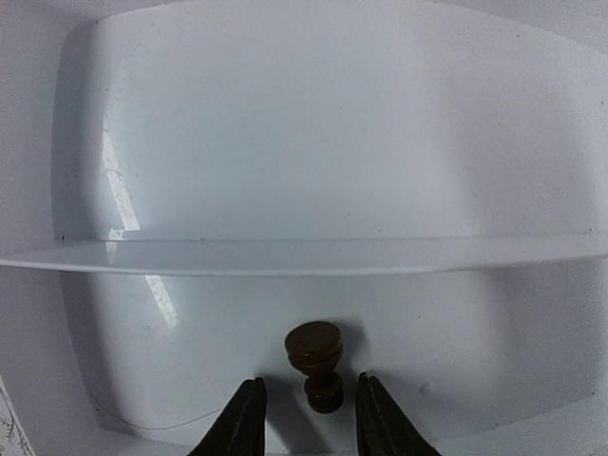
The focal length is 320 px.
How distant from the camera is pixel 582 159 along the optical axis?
88 millimetres

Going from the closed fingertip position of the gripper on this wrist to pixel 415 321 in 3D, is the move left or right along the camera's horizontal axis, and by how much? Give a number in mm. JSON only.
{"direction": "right", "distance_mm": 32}

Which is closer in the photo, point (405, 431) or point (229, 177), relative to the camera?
point (405, 431)

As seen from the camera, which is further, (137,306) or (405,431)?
(137,306)

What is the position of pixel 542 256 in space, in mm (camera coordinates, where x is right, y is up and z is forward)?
(75, -10, 83)

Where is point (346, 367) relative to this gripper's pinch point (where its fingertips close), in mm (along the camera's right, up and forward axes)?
(11, 8, 1)

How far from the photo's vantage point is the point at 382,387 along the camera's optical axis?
0.081 metres

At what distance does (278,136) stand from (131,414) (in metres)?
0.113

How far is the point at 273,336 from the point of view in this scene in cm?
9.3

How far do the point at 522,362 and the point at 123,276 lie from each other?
0.144 m

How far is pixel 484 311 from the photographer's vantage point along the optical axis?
9.3cm

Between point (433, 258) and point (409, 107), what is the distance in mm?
43

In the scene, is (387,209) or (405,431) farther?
(387,209)

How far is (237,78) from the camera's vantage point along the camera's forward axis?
85mm

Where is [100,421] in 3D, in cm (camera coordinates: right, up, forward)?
(-8.3, -7.9, 9.6)

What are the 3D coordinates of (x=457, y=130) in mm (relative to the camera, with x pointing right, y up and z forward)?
(45, 28, 87)

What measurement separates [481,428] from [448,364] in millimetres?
41

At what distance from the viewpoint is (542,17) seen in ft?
0.269

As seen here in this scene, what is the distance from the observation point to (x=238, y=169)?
0.287ft

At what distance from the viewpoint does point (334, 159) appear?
87 mm

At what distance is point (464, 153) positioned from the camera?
87mm

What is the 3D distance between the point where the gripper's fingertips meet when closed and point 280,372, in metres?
0.011

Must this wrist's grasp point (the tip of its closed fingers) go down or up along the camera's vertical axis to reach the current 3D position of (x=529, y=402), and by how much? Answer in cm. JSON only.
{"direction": "down", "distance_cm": 2.1}

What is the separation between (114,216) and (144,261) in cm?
2.5

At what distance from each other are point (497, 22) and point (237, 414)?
0.144m
